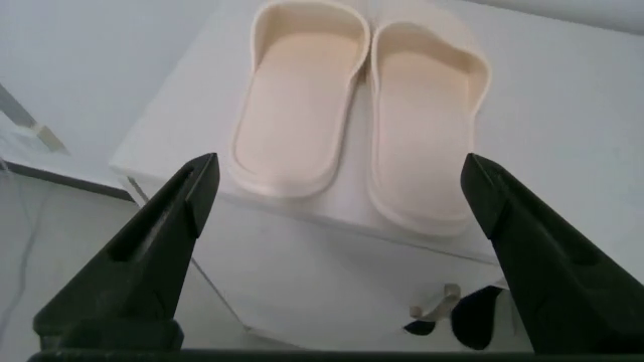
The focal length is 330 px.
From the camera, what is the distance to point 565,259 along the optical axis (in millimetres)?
75

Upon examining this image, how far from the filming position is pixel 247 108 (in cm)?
23.6

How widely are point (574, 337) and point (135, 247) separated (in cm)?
10.1

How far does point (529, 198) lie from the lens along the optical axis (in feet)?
0.304

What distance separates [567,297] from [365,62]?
240 millimetres

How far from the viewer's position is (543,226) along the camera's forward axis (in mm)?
86

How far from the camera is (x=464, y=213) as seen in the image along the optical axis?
19.6 cm

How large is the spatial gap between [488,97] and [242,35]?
21.6cm

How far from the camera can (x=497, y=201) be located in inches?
3.93

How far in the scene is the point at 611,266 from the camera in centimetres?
7.3

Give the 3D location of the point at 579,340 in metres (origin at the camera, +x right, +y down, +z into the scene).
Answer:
(0.055, 0.034, 0.069)

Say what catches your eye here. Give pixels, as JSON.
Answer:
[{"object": "cream slippers", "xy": [301, 111]}]

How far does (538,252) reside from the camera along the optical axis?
0.081 m

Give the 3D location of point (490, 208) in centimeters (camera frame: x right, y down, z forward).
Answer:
(5.4, 0.9, 10.5)

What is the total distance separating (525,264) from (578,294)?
0.72 inches
